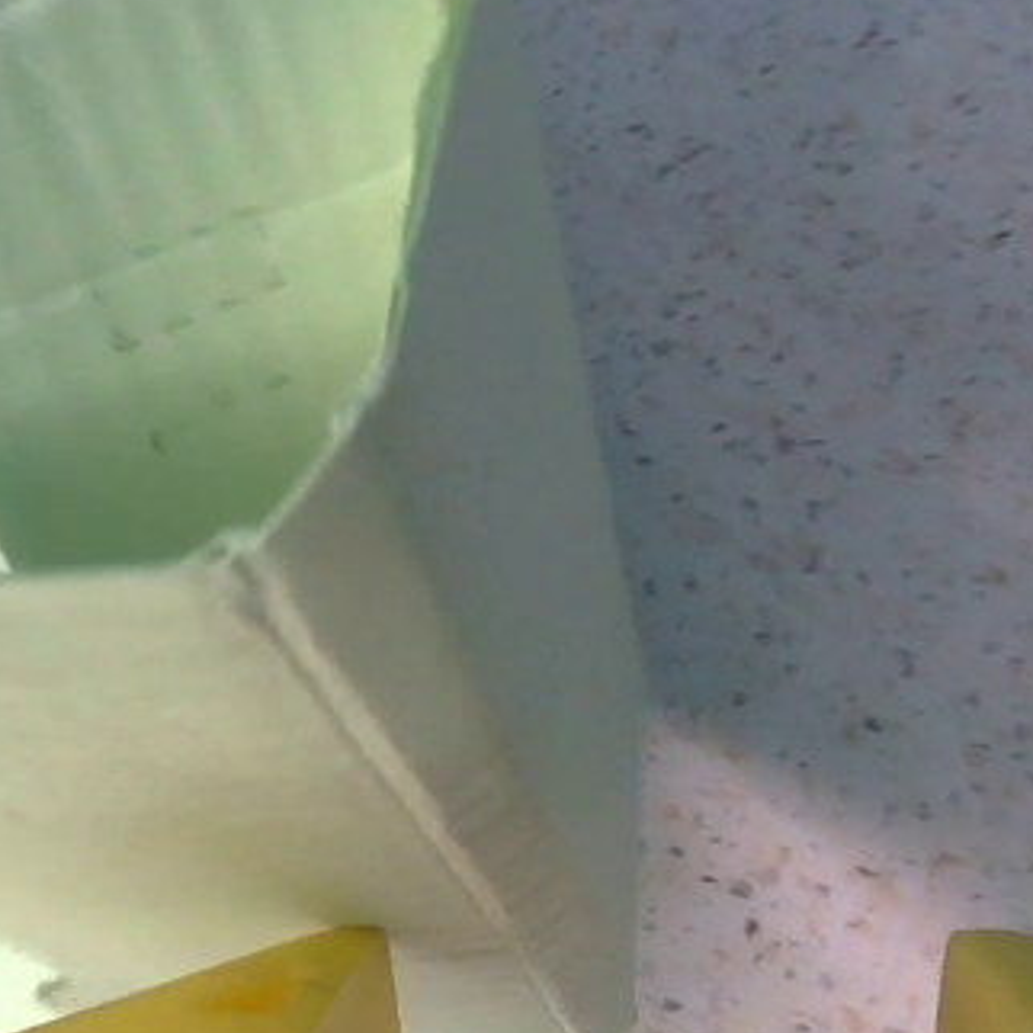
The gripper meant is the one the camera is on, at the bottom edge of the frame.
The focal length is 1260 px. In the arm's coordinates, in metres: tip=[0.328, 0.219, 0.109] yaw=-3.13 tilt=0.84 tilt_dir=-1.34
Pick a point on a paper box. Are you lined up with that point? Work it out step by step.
Paper box: pixel (123, 46)
Going straight down, the gripper lands at: (826, 989)
Offset right in the image: about -0.015 m
Offset up in the image: about 0.047 m
Image right, in the arm's axes = (cos(yaw), sin(yaw)) = (cos(-3.13), sin(-3.13)) = (-1.000, -0.012)
Image up, in the arm's axes = (-sin(yaw), cos(yaw)) = (0.012, -1.000)
Move = offset right * image right + offset up * image up = -0.015 * (-1.000, -0.012) + 0.047 * (0.012, -1.000) = (0.016, -0.047) m
New position = tip + move = (0.328, 0.219) + (0.016, -0.047) = (0.344, 0.172) m
Distance to move = sqrt(0.016^2 + (-0.047)^2) = 0.050 m
Lined up (within 0.02 m)? 0.050 >= 0.02, so no
